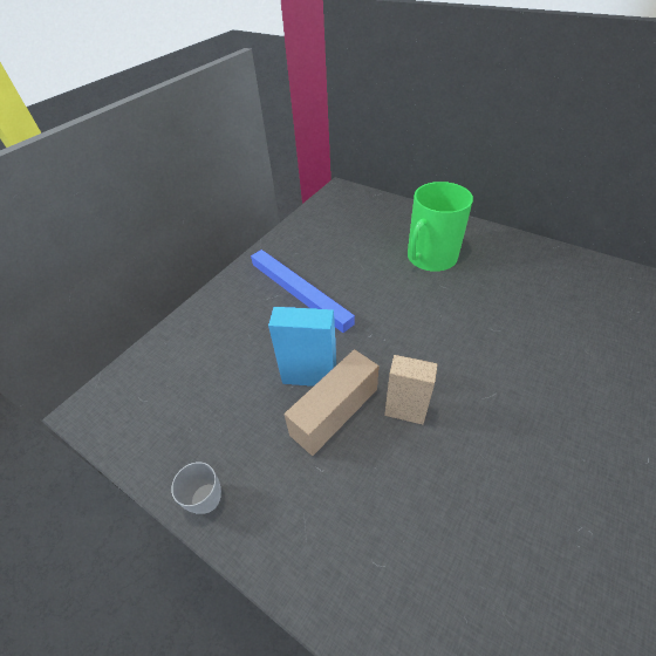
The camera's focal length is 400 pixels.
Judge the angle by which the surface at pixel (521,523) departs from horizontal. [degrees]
0
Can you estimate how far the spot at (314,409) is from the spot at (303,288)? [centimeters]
26
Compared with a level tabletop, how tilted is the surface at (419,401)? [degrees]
90
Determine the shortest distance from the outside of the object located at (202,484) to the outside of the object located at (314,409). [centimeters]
10
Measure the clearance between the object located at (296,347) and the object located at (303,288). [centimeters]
7
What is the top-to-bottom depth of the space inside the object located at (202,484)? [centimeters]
5
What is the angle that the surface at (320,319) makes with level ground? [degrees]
0
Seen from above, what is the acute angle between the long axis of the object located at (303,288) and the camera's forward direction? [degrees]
40
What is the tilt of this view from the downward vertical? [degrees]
41
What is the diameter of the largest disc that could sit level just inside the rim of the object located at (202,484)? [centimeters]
5
